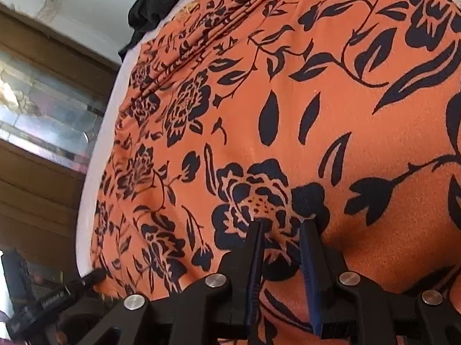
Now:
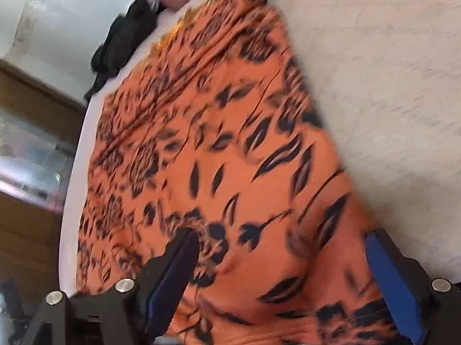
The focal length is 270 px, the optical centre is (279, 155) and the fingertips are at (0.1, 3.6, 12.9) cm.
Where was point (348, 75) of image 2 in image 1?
out of view
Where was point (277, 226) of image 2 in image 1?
[427, 180]
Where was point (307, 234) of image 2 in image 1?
out of view
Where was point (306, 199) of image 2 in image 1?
out of view
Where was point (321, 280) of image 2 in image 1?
out of view
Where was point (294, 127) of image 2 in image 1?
[442, 38]
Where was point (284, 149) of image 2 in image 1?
[428, 66]
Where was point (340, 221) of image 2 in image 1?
out of view
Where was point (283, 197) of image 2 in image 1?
[435, 135]
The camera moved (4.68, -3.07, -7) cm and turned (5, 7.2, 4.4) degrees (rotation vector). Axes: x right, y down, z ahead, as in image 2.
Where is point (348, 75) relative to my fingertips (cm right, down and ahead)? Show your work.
Match in image 1: out of view, so can't triangulate
Depth by eye ≈ 18.8 cm
Right of the camera ≈ 5.1 cm
Down from the camera ≈ -5.9 cm
Offset = (right, down, depth) - fingertips = (5.1, -5.9, 18.8) - (0.1, 3.6, 12.9) = (5.0, -9.5, 5.9) cm
Is that point where the fingertips would close? no
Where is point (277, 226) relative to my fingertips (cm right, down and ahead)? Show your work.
Match in image 1: (427, 180)
Lens distortion: too large to triangulate
Depth by eye ≈ 16.5 cm
Right of the camera ≈ -0.1 cm
Down from the camera ≈ 4.5 cm
Offset = (right, down, depth) - fingertips = (-0.1, 4.5, 16.5) - (0.1, 3.6, 12.9) = (-0.2, 0.9, 3.6) cm
Is that point where the fingertips would close? no
